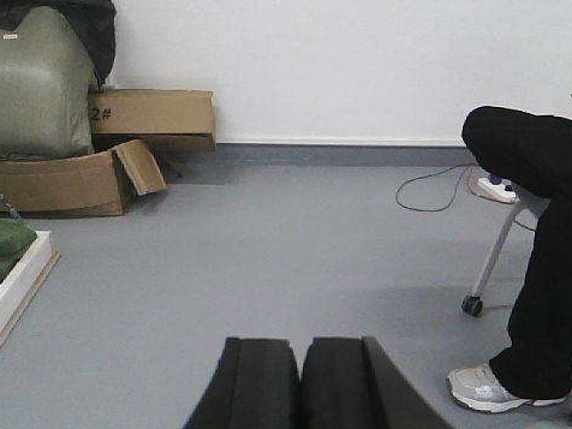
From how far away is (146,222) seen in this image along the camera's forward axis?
221.6 centimetres

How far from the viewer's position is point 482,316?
5.565 ft

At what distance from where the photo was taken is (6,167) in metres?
2.109

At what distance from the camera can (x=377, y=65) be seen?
255.2 cm

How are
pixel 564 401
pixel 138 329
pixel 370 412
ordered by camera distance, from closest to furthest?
pixel 370 412, pixel 564 401, pixel 138 329

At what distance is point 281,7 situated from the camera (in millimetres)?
2443

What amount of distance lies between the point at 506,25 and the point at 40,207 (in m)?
1.972

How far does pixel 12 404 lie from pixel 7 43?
130.6cm

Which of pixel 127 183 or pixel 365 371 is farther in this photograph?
pixel 127 183

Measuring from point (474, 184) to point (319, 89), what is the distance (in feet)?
2.587

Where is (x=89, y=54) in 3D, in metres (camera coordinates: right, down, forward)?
(-0.749, -0.611, 2.318)

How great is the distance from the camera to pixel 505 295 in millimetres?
1801

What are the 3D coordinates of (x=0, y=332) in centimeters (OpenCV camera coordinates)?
(-74.2, 30.8, 157.7)

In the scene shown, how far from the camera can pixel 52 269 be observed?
74.71 inches

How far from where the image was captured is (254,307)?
172.6 centimetres

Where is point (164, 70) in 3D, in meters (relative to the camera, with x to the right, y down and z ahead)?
(-0.520, -0.615, 2.574)

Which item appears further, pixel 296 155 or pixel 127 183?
pixel 296 155

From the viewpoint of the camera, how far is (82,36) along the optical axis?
2.274m

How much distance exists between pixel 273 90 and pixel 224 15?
0.369 meters

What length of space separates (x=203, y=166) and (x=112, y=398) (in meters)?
1.491

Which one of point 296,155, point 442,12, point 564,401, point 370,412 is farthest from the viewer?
point 296,155

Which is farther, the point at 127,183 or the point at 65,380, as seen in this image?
the point at 127,183

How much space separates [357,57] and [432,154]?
57.4 centimetres
